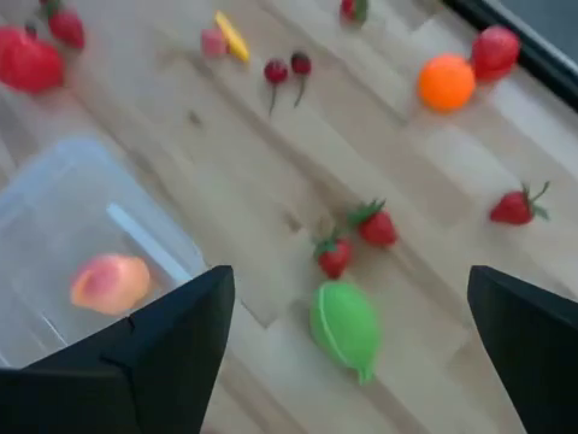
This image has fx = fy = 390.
**Along the tool's pointing axis, how far past the tip is the peach-coloured fruit @ x=112, y=282, in centimetres? Tell me briefly.**
Approx. 17.7 cm.

**gripper to the red fruit @ x=515, y=210: go left or go right? Tell me briefly.**
Right.

**Give me the side offset to the orange @ x=446, y=76, measured from the fingertips. (Unit: centimetres) Tell me briefly.**
9.9 cm right, roughly.

